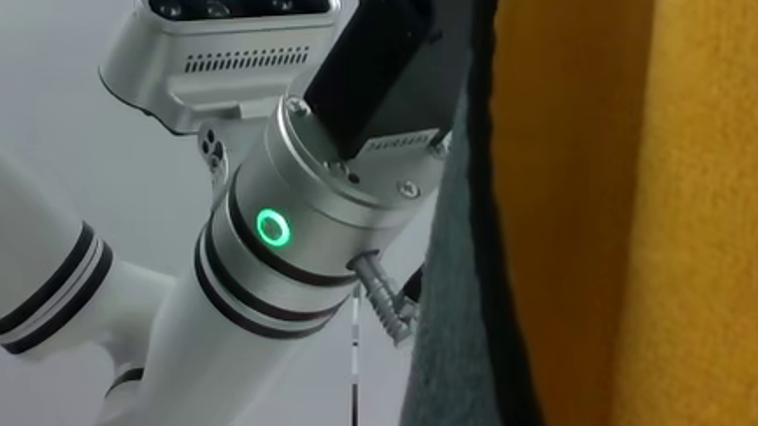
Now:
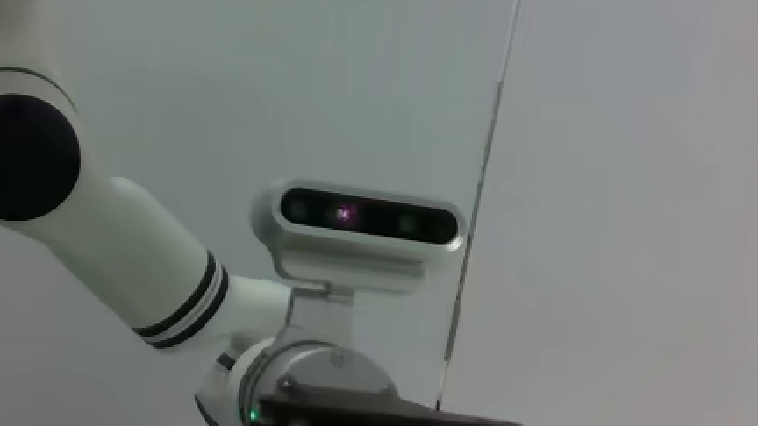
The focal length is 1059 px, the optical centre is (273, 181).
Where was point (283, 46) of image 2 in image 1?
out of view
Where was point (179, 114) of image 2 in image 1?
[11, 74]
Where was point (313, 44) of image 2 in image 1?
out of view
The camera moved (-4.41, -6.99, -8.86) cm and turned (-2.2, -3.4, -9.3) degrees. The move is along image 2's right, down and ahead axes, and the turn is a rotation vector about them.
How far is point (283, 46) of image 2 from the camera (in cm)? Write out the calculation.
Same point in image 1: out of view, so can't triangulate
Depth by eye ~ 78.5 cm
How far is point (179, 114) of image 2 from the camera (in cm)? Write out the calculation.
Same point in image 1: (11, 74)
Lens distortion: small
With the camera's turn undone = (11, 74) rotated by (2.2, 3.4, 9.3) degrees = (99, -1)
Disparity in y = -1 - 114 = -115 px
Pixels from centre = -1 - 181 = -182 px
Depth = (focal length * move down - pixels from centre * move ahead) / disparity = (1059 * (-6.99) - (-182) * (-8.86)) / (-115) = (-7402.41 - 1612.52) / (-115) = -9014.93 / (-115) = 78.4 cm
